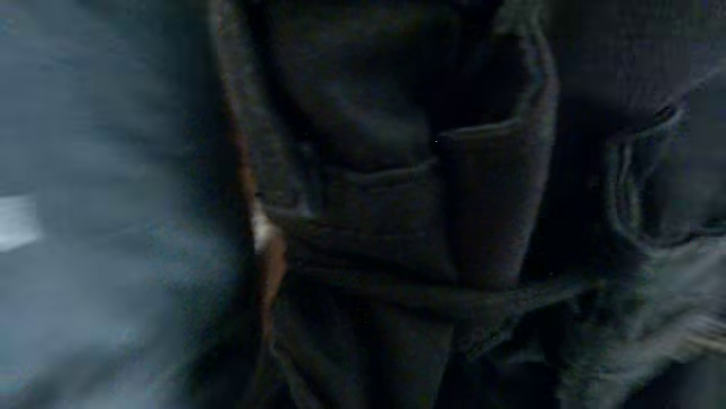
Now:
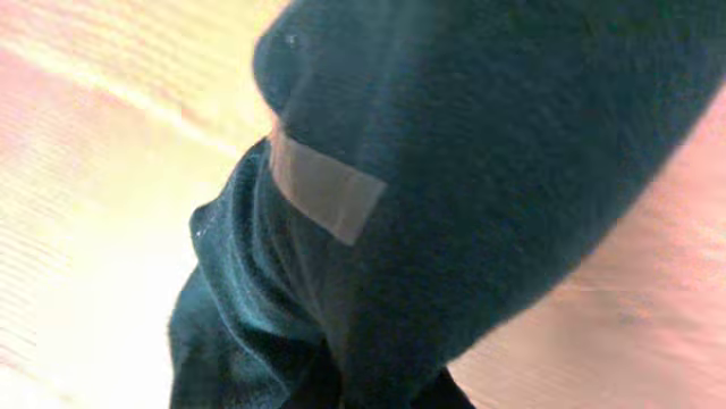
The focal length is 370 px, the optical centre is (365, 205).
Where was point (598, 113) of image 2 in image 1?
out of view
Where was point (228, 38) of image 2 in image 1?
out of view
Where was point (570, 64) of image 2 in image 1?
out of view
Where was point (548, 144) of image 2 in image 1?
out of view
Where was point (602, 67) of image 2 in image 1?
out of view
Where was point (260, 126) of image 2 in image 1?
out of view
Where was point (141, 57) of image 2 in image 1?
out of view
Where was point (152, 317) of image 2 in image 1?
out of view
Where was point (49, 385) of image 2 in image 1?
out of view
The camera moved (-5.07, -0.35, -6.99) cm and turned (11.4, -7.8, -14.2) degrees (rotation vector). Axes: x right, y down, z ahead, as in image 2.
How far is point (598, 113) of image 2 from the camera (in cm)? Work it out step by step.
Match in image 1: out of view, so can't triangulate
Depth by eye ≈ 19.9 cm
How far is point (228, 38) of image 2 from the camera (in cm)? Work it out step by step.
Match in image 1: out of view, so can't triangulate
Depth by eye ≈ 21.7 cm
